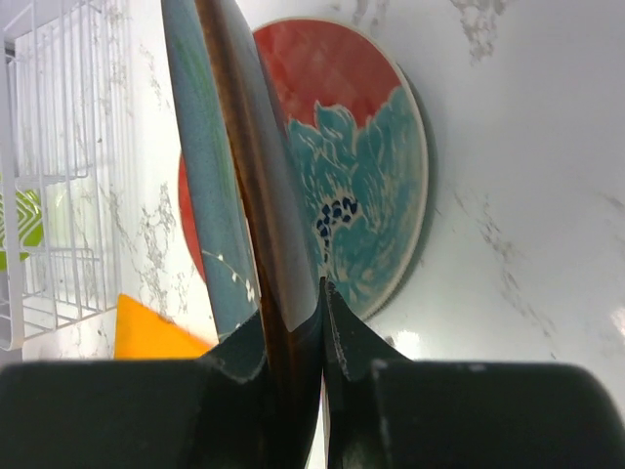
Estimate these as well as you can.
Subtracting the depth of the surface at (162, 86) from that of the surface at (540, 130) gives -0.192 m.
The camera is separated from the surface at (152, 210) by 0.414 m.
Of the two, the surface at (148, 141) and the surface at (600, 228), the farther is the surface at (148, 141).
